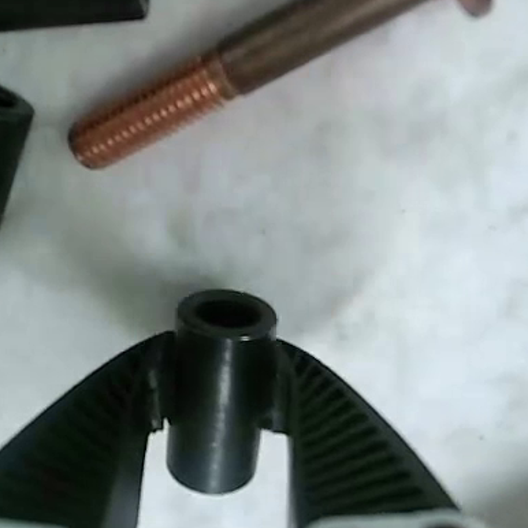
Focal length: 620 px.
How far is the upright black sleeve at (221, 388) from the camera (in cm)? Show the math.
Physical size ≈ 4.0 cm
Endpoints: (220, 494), (223, 290)
Size in pixels = √((223 - 220)² + (494 - 290)²) = 204 px
Depth = focal length × physical size / size in pixels = 620 × 4.0 / 204 = 12.2 cm
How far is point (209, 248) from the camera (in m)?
0.127
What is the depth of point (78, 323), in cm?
13.3
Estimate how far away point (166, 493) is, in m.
0.154
